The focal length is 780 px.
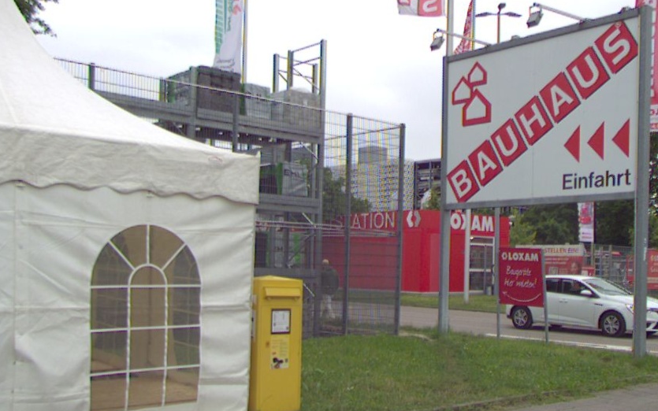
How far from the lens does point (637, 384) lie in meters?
10.3

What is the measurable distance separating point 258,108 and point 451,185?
423 cm

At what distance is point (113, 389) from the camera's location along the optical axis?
24.3 ft

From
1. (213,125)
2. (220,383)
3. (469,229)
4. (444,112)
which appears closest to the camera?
(220,383)

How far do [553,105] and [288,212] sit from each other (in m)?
5.33

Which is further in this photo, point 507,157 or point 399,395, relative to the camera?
point 507,157

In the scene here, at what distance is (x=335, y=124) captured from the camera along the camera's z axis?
47.1 feet

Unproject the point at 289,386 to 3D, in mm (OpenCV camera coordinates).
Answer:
(-426, 1916, 8442)

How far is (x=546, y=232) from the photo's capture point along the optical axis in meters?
67.4

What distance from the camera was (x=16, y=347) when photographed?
5494mm

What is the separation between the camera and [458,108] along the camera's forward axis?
15.5 m

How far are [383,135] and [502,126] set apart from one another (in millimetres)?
2247

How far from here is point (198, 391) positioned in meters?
6.50

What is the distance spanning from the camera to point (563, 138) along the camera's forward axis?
13.7 metres

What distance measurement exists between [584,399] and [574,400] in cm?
27

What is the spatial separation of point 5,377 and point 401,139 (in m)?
10.9

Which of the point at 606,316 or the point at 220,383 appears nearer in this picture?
the point at 220,383

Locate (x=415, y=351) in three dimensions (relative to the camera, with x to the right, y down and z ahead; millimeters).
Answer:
(1315, 2121, 11674)

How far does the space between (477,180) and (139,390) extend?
913 centimetres

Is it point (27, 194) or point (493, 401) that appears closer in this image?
point (27, 194)

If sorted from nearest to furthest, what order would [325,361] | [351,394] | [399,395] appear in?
1. [351,394]
2. [399,395]
3. [325,361]

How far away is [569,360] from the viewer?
11155 millimetres

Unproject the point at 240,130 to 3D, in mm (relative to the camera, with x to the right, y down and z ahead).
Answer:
(-1498, -1223, 13416)
